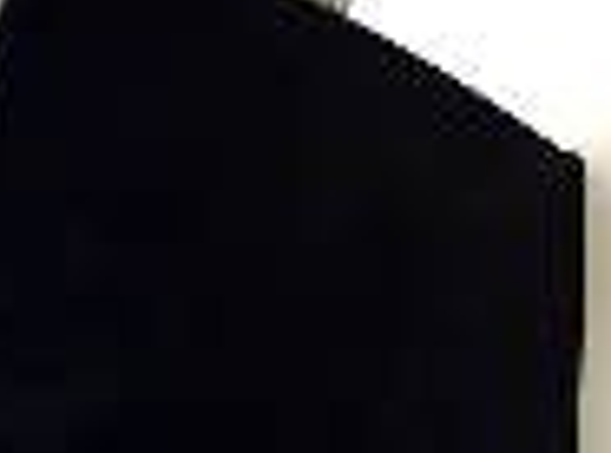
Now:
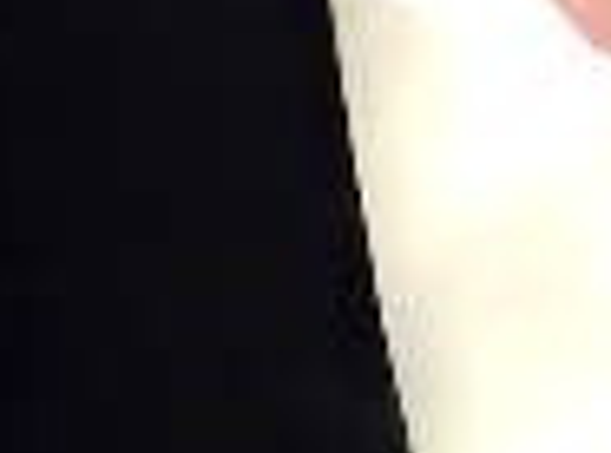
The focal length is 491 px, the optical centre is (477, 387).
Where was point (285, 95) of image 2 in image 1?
[552, 277]
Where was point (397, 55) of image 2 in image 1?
out of view
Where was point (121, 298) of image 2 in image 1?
[455, 400]
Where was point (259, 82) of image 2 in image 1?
[540, 266]
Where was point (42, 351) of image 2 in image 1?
[411, 422]
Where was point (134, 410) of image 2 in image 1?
out of view
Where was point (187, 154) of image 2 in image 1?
[499, 314]
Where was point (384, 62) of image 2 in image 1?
out of view
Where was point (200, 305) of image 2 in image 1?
[491, 412]
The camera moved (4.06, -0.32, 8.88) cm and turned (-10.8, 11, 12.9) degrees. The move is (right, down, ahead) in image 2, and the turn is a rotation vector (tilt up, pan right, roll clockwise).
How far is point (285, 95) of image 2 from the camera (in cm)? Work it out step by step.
Match in image 1: (552, 277)
Lens distortion: too large to triangulate
Depth: about 15.2 cm
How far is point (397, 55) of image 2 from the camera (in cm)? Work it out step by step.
Match in image 1: out of view, so can't triangulate
Depth: about 16.4 cm
